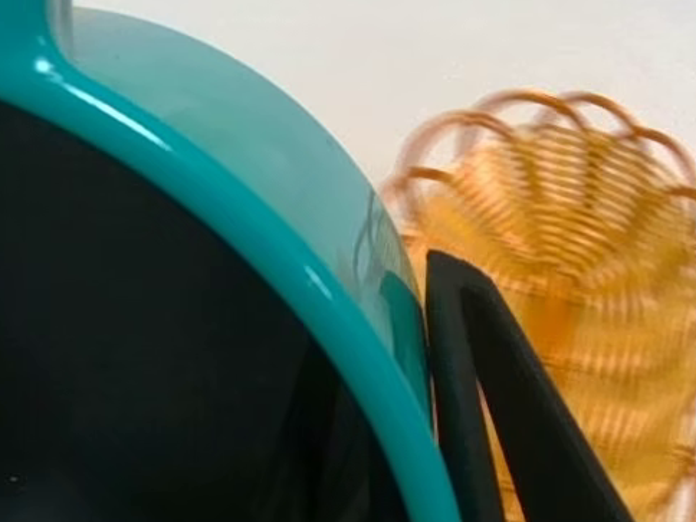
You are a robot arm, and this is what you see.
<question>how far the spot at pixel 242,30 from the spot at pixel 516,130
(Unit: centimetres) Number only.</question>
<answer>16.3</answer>
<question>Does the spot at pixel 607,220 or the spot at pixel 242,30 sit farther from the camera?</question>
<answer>spot at pixel 242,30</answer>
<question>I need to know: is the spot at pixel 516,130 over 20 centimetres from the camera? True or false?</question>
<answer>true</answer>
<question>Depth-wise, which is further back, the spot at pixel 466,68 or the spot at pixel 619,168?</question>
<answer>spot at pixel 466,68</answer>
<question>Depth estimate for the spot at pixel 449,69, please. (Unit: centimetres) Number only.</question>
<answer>39.3</answer>
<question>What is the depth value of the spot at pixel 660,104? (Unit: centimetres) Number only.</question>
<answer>36.3</answer>
